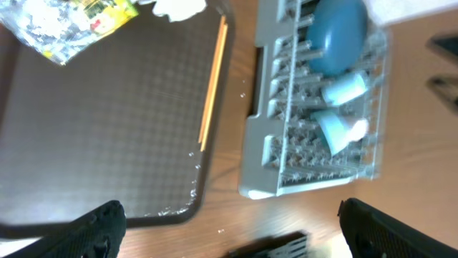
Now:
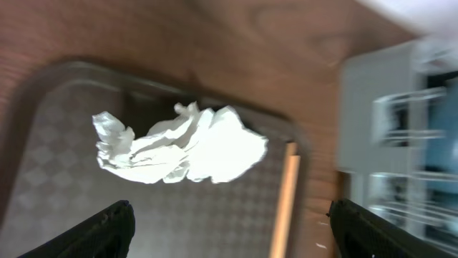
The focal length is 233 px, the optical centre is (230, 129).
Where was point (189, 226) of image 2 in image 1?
[153, 50]
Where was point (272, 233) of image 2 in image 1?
[209, 75]
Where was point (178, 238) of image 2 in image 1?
[146, 55]
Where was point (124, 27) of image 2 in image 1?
out of view
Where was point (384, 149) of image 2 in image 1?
[282, 23]
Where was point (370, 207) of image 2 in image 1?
[272, 61]
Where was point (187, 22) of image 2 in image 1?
out of view
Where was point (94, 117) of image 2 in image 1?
out of view
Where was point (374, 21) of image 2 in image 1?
out of view
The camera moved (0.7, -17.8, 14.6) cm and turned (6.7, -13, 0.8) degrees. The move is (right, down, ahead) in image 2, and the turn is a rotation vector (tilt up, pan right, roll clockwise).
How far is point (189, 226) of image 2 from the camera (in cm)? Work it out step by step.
Match in image 1: (153, 50)
Lens distortion: small
With the camera's turn undone = (153, 50) rotated by (-6.7, 13, -0.8) degrees = (209, 83)
Parallax in y = 83 − 226 = -143 px
Pixels from centre = 83 − 129 = -46 px
Depth = (focal length × move down − pixels from centre × move ahead) ÷ parallax = (233 × (-17.8) − (-46) × 14.6) ÷ (-143) = (-4147.4 − (-671.6)) ÷ (-143) = -3475.8 ÷ (-143) = 24.3 cm
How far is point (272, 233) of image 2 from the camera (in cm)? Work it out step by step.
Match in image 1: (209, 75)
Lens distortion: small
With the camera's turn undone = (209, 75) rotated by (-6.7, 13, -0.8) degrees = (262, 103)
Parallax in y = 103 − 233 = -130 px
Pixels from centre = 103 − 129 = -26 px
Depth = (focal length × move down − pixels from centre × move ahead) ÷ parallax = (233 × (-17.8) − (-26) × 14.6) ÷ (-130) = (-4147.4 − (-379.6)) ÷ (-130) = -3767.8 ÷ (-130) = 29.0 cm
